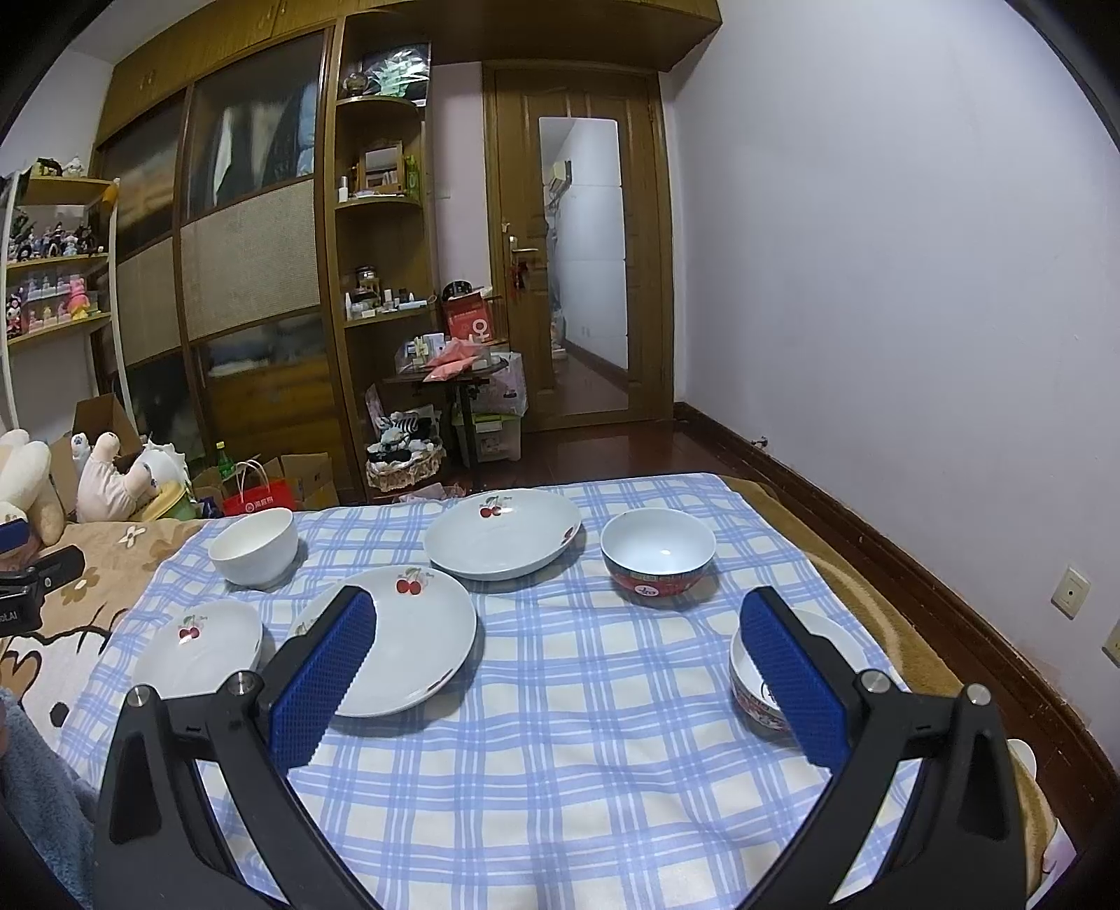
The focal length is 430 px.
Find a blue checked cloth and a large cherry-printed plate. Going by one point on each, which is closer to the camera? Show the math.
Blue checked cloth: at (589, 763), depth ≈ 23.7 cm
Large cherry-printed plate: at (503, 535), depth ≈ 52.2 cm
Compare the depths: 23.7 < 52.2
Closer to the camera: blue checked cloth
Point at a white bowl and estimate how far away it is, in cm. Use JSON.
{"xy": [258, 554], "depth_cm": 40.6}
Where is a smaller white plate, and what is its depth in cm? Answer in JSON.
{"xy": [208, 642], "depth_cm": 32.7}
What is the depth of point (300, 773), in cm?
21.8
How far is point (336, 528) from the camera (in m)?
0.55
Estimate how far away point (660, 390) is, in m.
2.25
